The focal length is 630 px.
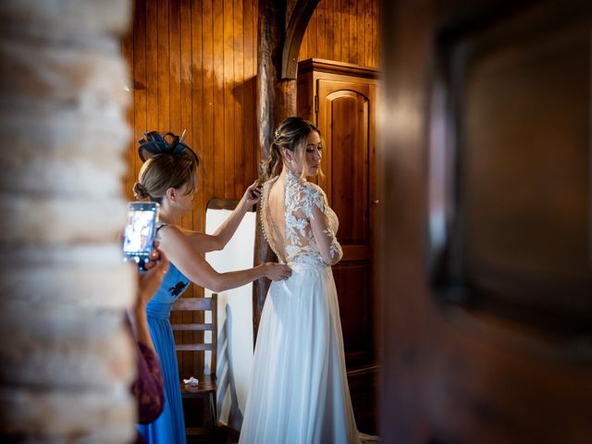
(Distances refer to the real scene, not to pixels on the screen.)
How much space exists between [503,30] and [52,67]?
489mm

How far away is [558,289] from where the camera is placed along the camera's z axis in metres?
0.49

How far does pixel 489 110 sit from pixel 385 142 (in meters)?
0.16

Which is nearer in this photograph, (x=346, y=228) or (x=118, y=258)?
(x=118, y=258)

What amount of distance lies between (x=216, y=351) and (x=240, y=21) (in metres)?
2.45

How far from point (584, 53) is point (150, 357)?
1.07 meters

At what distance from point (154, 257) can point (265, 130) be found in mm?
2901

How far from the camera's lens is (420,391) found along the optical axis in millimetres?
628

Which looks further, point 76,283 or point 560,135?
point 76,283

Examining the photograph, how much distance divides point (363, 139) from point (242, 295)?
1.71 metres

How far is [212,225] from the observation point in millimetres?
4453

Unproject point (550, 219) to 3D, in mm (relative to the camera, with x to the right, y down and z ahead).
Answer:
(200, -2, 492)

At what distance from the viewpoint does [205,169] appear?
15.2 ft

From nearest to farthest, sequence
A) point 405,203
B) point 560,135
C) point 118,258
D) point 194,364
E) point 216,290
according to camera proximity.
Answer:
point 560,135 → point 405,203 → point 118,258 → point 216,290 → point 194,364

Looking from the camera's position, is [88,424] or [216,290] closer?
[88,424]

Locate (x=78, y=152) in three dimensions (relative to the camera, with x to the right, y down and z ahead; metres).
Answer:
(-0.25, -0.08, 0.73)

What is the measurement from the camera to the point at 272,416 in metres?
3.28

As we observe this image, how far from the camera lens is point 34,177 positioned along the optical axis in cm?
71

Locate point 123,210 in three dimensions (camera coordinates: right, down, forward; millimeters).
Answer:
(-212, -14, 768)

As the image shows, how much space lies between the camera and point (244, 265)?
423cm

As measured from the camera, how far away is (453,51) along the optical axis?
1.83 feet

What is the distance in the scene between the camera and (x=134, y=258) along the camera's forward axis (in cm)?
140

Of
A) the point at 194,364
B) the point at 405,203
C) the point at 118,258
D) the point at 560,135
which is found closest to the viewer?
the point at 560,135
